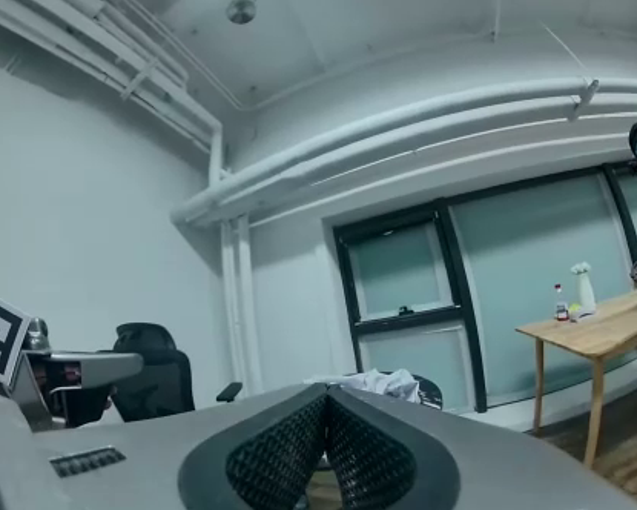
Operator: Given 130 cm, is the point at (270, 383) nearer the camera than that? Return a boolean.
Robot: false
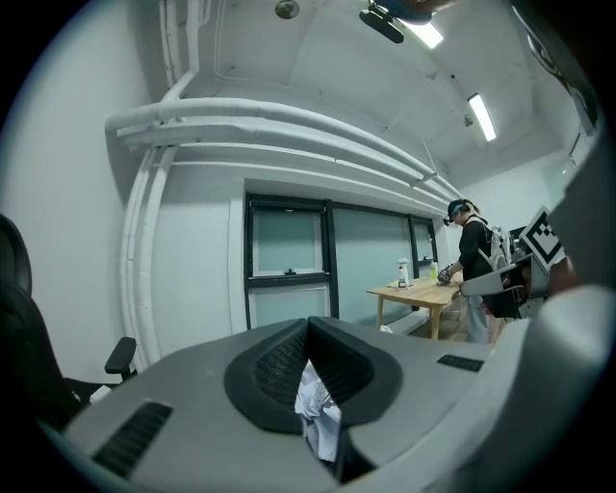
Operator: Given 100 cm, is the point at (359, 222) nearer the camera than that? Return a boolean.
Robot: false
